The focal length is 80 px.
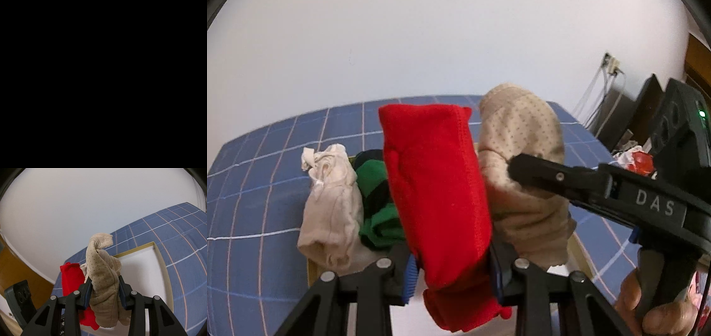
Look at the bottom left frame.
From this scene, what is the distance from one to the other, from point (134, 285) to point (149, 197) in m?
0.385

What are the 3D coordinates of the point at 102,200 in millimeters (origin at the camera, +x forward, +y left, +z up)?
(301, 5, 258)

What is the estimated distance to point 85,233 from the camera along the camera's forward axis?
44.6 cm

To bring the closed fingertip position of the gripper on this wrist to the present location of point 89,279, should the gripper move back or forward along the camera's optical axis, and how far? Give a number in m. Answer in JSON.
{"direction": "back", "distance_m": 0.036}

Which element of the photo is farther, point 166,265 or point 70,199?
point 70,199

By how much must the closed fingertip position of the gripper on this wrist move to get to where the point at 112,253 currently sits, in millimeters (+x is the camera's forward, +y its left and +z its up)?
(163, -30, 48)

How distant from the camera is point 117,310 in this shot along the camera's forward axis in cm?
8.2

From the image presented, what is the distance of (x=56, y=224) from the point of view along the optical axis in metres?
0.400

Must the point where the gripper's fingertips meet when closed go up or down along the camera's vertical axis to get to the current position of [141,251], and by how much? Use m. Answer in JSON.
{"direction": "up", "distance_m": 0.050}

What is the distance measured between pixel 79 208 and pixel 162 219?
0.384 m

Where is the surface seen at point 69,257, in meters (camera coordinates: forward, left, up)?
(0.612, 0.284, -0.007)

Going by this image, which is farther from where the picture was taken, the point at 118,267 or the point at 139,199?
the point at 139,199

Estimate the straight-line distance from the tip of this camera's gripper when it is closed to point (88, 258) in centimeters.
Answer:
5.2

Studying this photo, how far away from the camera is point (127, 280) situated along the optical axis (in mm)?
180

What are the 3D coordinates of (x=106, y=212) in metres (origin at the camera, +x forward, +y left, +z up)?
(0.344, -0.013, 0.216)

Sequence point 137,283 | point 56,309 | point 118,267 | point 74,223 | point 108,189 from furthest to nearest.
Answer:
point 74,223
point 108,189
point 137,283
point 118,267
point 56,309

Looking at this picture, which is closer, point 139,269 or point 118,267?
point 118,267

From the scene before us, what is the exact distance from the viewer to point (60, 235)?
0.462 meters

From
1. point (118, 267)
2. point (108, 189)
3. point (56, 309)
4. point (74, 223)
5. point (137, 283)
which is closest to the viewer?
point (56, 309)

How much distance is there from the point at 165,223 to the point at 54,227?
1.914 ft

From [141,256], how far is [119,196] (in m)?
0.287

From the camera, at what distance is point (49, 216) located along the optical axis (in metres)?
0.357

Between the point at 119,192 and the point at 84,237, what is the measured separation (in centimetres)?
32.6

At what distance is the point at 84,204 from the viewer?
0.318 meters

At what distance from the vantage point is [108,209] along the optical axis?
331 mm

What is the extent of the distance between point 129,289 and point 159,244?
18.0cm

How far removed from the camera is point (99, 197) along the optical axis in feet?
0.947
